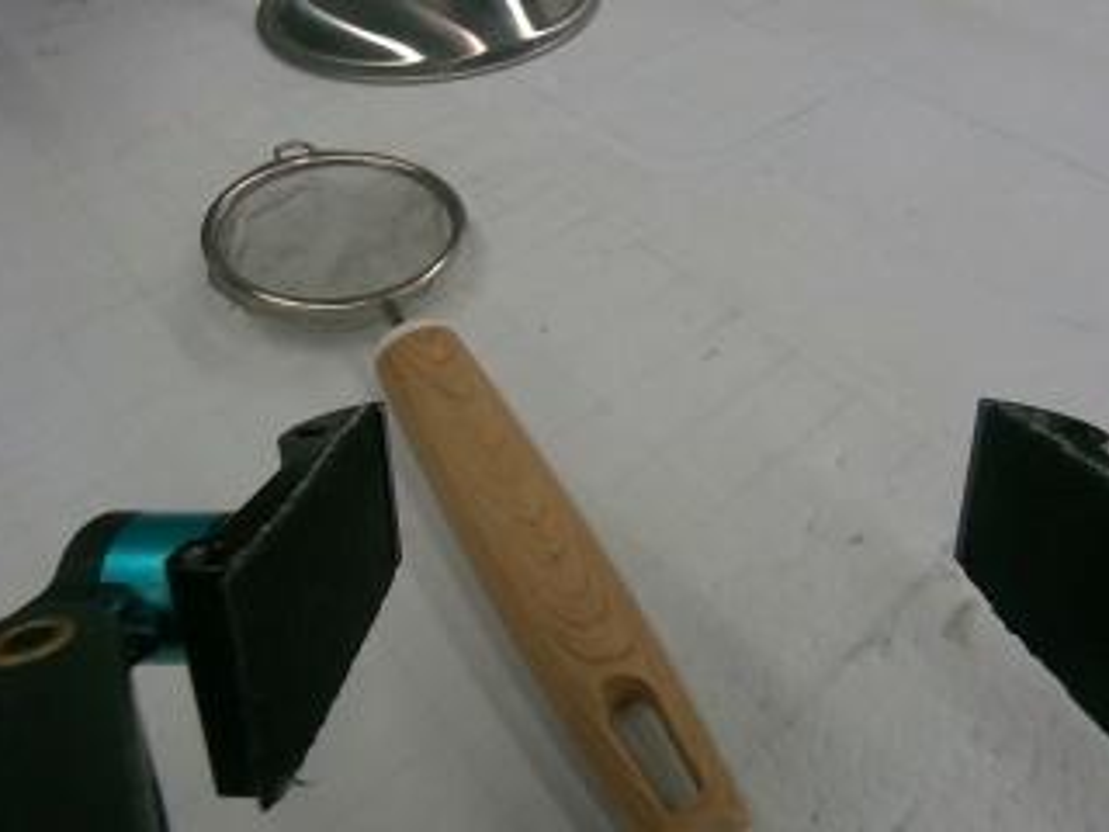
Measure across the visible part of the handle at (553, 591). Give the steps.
Actual size ≈ 2.2 cm
Endpoints: (504, 621), (608, 559)
Size in pixels = sqrt((608 - 504)^2 + (621 - 559)^2) = 121 px
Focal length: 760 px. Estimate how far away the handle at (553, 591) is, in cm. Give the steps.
Depth = focal length * actual size / size in pixels = 760 * 2.2 / 121 = 13.8 cm
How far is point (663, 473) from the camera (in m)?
0.171
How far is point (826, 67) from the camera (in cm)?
28.6
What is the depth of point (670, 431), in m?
0.179
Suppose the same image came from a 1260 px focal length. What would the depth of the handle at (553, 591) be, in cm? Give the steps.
Depth = focal length * actual size / size in pixels = 1260 * 2.2 / 121 = 22.9 cm
